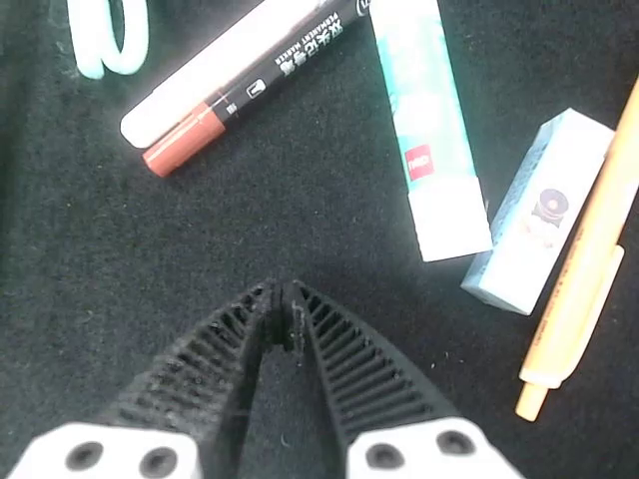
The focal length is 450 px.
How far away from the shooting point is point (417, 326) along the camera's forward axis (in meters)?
0.139

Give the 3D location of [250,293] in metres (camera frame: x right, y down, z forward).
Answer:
(-0.022, 0.015, 0.124)

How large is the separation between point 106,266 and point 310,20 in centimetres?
9.9

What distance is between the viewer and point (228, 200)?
0.142 m

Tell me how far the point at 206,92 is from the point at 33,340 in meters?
0.093

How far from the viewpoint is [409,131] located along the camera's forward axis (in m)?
0.125

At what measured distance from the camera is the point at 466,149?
12.3 centimetres

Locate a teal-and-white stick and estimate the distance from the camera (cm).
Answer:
(429,131), 12.2 cm

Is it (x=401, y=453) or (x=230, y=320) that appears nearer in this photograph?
(x=401, y=453)

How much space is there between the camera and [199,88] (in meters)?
0.136

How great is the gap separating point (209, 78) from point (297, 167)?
0.122ft

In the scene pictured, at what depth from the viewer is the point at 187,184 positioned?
0.143 metres

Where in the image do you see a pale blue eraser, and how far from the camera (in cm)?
[539,214], 12.4 cm

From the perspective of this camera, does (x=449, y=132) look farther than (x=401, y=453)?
Yes

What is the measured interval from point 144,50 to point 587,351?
0.550 ft

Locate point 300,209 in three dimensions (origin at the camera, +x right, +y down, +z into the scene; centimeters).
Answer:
(-0.9, -1.0, 14.2)

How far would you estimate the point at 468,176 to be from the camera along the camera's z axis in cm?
12.2

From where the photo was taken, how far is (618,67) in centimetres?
14.4
